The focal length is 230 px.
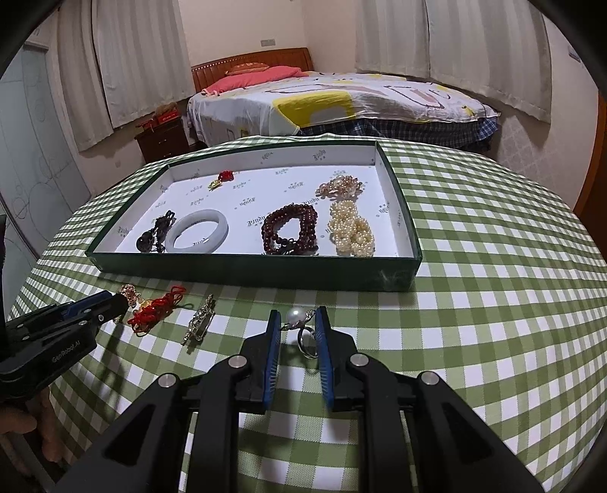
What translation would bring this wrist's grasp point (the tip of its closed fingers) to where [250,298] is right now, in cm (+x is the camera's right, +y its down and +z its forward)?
(-3.5, -0.8, 3.8)

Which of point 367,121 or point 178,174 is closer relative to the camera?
point 178,174

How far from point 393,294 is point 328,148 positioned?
0.22 meters

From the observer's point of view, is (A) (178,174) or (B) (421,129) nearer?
(A) (178,174)

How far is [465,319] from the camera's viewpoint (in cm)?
12.9

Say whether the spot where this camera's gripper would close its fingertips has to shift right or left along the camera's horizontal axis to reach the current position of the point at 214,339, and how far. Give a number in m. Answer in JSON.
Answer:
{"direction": "left", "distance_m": 0.057}

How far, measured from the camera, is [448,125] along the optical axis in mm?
704

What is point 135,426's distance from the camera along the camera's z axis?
42 mm

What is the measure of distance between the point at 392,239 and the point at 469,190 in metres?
0.17

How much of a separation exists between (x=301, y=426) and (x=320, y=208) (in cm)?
19.3

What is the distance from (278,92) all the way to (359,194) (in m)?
0.57

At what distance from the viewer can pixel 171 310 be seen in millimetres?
167

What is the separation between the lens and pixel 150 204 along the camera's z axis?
0.30 metres

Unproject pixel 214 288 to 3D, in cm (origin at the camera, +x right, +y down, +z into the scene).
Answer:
(-6.6, 2.3, 17.8)

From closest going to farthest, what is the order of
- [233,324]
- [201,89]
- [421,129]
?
[233,324], [421,129], [201,89]

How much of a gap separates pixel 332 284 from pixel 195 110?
2034mm

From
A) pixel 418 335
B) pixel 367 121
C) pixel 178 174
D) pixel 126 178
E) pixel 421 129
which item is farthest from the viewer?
pixel 126 178

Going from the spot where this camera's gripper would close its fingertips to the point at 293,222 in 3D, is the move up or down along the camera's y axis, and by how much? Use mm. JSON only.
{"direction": "up", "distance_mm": 72}

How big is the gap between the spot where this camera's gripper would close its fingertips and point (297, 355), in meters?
0.02

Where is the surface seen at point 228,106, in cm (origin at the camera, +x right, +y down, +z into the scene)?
(-25.4, -57.3, 70.8)

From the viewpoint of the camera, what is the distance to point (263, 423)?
106 mm

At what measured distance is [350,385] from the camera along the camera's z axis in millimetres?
67

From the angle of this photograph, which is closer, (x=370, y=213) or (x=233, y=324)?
(x=233, y=324)

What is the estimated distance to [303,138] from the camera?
1.535 ft

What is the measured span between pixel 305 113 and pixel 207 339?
1.759 feet

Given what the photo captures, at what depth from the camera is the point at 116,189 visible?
42.3 cm

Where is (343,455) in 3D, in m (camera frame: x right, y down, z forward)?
(0.025, 0.103, 0.088)
